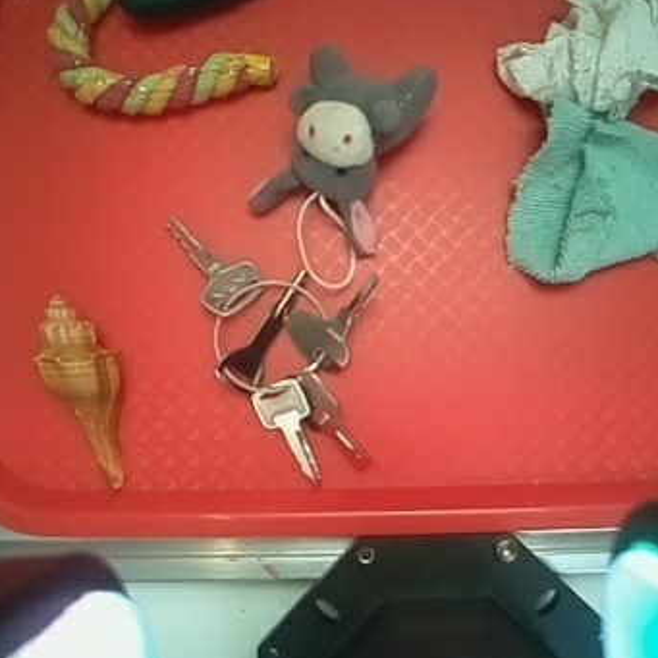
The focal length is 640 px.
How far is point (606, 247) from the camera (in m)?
0.284
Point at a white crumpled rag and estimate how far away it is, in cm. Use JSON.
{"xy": [610, 37], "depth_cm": 27.8}
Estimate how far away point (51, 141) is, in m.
0.301
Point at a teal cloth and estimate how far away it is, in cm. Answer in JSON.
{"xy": [606, 197], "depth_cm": 28.2}
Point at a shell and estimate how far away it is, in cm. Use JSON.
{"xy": [83, 383], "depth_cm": 27.7}
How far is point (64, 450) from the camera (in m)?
0.289
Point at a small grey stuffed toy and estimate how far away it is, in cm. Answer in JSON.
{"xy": [338, 136], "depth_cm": 26.1}
